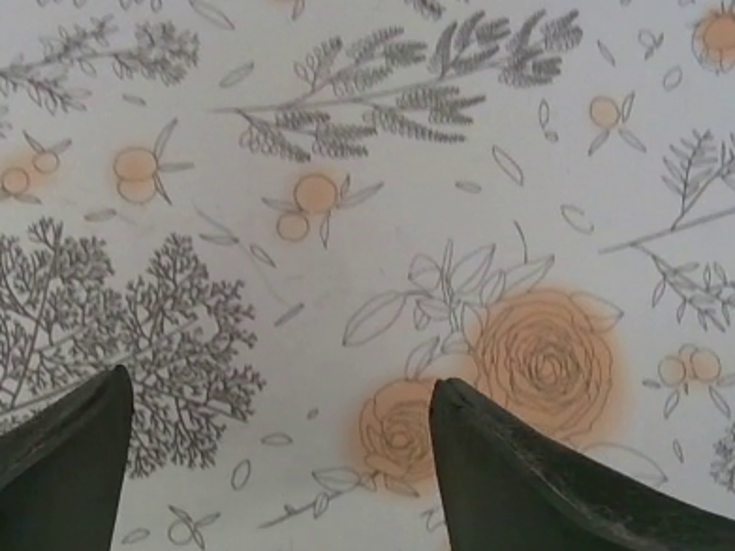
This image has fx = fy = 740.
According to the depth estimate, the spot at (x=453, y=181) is 20.8 cm from the camera.
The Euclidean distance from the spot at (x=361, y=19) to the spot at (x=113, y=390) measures 12.9 cm.
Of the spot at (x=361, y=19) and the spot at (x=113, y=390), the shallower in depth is the spot at (x=113, y=390).
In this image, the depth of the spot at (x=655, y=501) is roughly 8.7 cm.
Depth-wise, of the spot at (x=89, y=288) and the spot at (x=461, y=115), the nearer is the spot at (x=89, y=288).
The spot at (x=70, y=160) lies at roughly 18.3 cm from the camera.
